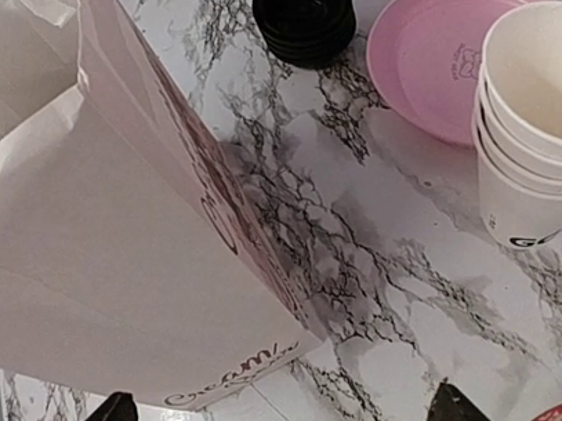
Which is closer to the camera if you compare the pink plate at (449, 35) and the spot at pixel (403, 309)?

The spot at pixel (403, 309).

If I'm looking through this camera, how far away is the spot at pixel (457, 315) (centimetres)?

30.5 centimetres.

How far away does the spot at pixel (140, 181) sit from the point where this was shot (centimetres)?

12.2 centimetres.

